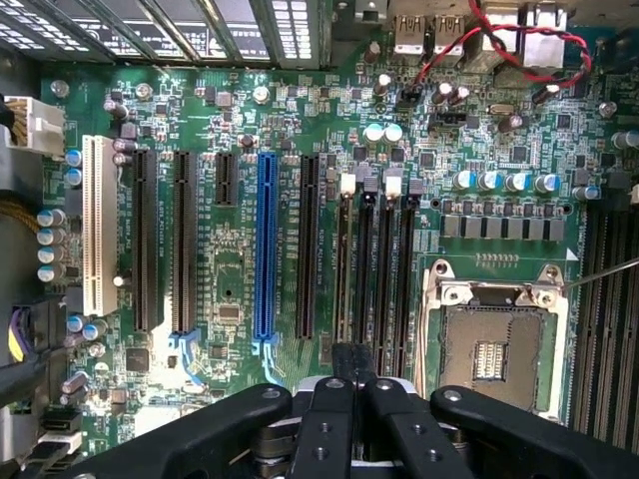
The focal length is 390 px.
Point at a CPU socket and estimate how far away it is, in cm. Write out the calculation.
Location: (491, 344)
Opposite edges: (418, 335), (565, 342)
Span in the image = √((565 − 418)² + (342 − 335)²) = 147 px
Physical span ≈ 7.7 cm
Depth = focal length × physical span ÷ span in the image = 390 × 7.7 ÷ 147 = 20.4 cm
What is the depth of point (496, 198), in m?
0.195
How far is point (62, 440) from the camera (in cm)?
19.8
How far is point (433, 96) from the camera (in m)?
0.188
